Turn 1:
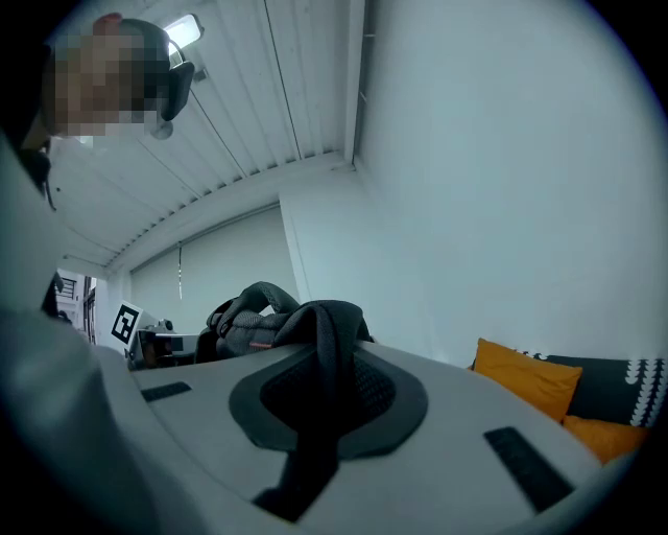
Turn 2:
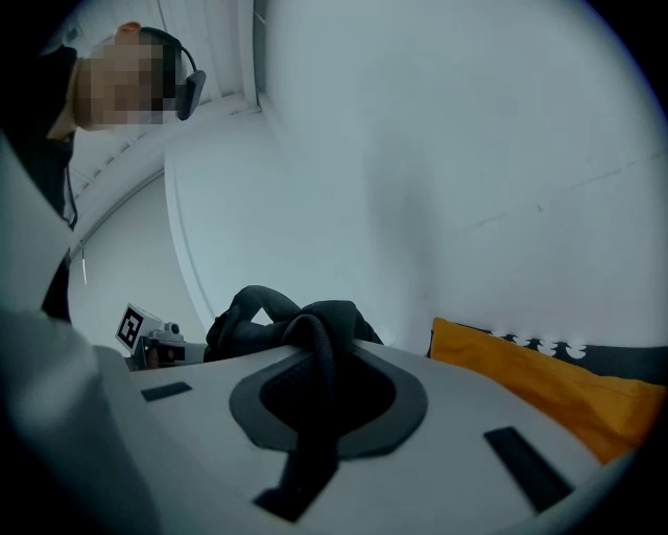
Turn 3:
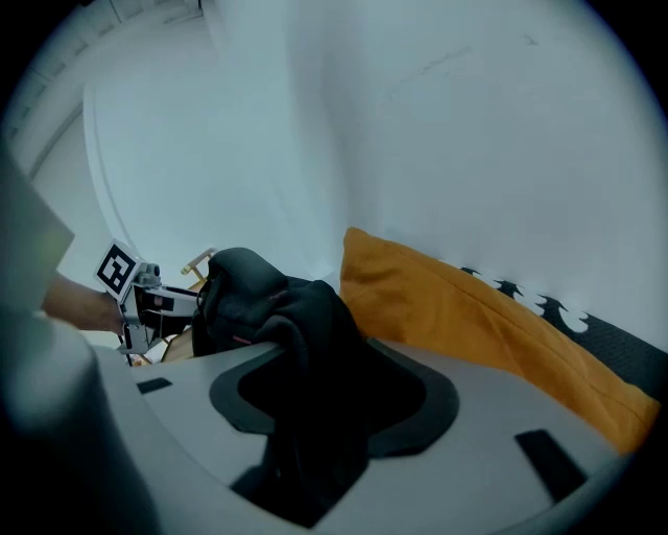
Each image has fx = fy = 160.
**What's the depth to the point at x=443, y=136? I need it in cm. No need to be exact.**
15cm

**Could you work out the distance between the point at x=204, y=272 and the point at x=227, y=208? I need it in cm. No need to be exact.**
38cm

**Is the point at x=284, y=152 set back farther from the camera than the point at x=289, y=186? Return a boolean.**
false

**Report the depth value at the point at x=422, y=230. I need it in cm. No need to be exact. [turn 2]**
43cm

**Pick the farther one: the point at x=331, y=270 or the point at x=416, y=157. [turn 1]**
the point at x=331, y=270

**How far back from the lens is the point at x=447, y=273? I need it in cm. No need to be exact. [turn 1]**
90cm

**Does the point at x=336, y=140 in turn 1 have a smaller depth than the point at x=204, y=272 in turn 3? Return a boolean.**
false

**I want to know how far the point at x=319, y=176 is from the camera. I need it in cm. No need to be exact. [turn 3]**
47cm

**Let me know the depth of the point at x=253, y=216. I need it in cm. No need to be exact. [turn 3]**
80cm

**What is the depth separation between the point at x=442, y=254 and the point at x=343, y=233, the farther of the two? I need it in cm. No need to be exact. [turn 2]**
48cm

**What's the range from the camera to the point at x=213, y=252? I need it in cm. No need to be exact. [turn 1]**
161cm

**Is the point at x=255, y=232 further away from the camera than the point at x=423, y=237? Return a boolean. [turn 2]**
true

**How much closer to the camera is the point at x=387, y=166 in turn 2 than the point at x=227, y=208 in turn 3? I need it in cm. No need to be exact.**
29cm

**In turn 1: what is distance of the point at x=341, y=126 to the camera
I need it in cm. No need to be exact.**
129cm

